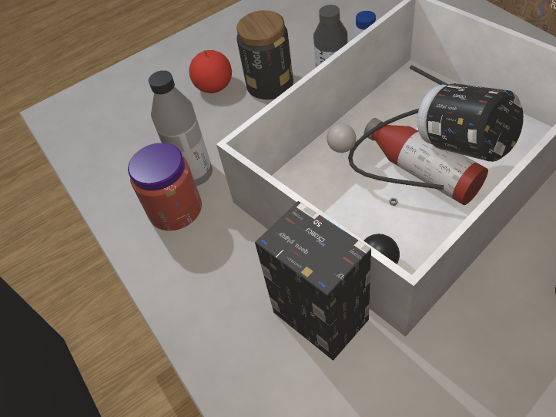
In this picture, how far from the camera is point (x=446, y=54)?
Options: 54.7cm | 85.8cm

85.8cm

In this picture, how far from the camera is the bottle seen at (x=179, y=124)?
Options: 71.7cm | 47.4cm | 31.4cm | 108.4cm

71.7cm

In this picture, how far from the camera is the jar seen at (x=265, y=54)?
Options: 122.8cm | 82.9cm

82.9cm

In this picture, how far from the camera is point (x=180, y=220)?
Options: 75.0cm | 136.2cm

75.0cm

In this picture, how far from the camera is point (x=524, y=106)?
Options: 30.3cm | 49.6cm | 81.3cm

81.3cm

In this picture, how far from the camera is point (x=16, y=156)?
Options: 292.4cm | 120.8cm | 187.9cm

187.9cm

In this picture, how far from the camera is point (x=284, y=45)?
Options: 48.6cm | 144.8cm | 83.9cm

83.9cm

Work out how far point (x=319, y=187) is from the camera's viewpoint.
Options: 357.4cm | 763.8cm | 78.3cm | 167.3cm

78.3cm

